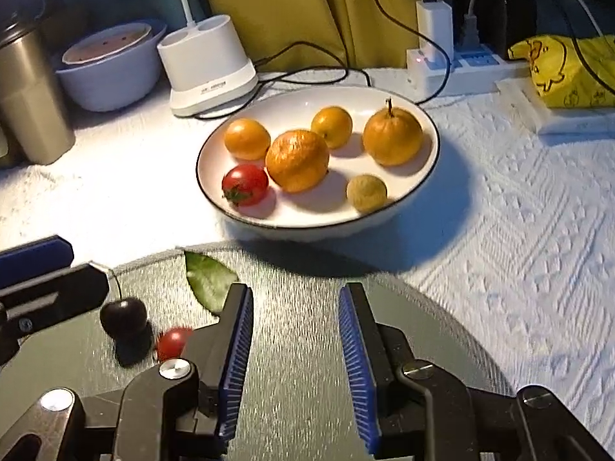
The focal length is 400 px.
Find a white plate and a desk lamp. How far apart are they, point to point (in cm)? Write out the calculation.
White plate: at (273, 113), depth ≈ 34.8 cm
Desk lamp: at (209, 69), depth ≈ 43.1 cm
Gap in the image plane ≈ 10.4 cm
Depth gap = 43.1 − 34.8 = 8.3 cm
Distance = √(gap in the image plane² + depth gap²) = √(10.4² + 8.3²) = 13.3 cm
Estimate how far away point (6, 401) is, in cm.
17.5
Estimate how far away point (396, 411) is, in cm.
7.1
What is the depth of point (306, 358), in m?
0.186
